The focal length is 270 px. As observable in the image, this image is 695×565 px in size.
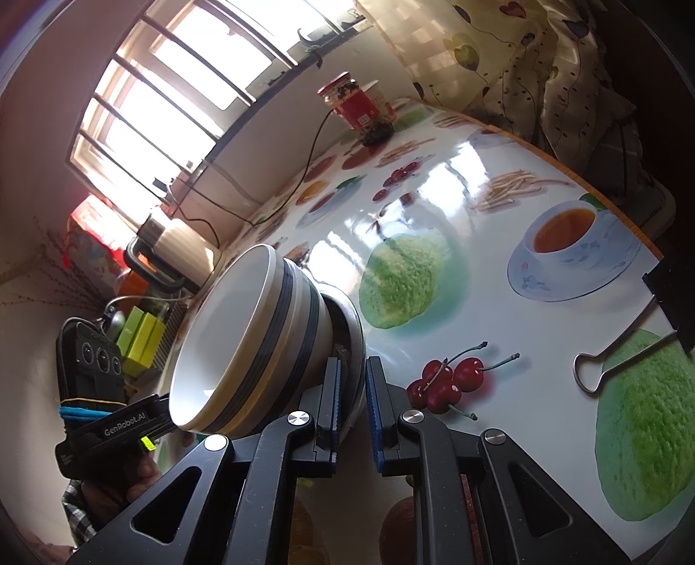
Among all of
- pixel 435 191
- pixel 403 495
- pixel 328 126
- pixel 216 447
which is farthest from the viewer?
pixel 328 126

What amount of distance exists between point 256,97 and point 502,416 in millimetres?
748

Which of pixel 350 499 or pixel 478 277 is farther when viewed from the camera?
pixel 478 277

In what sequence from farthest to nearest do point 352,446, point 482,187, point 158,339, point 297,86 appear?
1. point 158,339
2. point 297,86
3. point 482,187
4. point 352,446

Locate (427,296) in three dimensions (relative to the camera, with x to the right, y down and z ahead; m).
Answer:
(0.054, 0.001, 0.172)

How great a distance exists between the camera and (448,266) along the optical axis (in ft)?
0.567

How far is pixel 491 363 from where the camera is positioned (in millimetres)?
120

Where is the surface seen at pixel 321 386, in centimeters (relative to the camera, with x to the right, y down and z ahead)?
(-1.0, 3.5, 9.8)

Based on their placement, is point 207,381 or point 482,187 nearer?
point 207,381

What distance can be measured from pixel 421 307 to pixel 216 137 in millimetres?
700

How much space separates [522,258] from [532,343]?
5.4cm

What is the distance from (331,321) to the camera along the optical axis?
0.136 meters

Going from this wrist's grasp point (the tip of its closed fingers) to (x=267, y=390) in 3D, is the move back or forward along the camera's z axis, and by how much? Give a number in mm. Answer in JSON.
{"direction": "back", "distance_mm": 33}

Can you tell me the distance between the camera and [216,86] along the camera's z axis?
498mm

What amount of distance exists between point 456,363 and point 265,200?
70.3 centimetres

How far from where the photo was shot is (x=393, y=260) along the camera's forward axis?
0.214 m

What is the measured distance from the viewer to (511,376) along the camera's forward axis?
0.109 metres

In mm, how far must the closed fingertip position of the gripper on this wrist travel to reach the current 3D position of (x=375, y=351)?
50

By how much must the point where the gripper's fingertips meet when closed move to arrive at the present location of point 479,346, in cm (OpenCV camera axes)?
(7.0, -0.9, 0.0)

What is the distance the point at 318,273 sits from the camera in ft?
0.915

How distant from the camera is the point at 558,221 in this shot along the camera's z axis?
126 mm

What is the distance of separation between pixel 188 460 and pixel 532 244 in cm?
19.4

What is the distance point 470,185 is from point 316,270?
0.179m

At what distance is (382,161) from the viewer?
1.125 ft

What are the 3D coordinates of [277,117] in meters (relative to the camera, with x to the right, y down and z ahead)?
(-0.170, -0.432, 0.534)

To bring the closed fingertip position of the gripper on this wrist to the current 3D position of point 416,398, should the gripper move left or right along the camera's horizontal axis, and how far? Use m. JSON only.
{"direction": "right", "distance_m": 0.038}
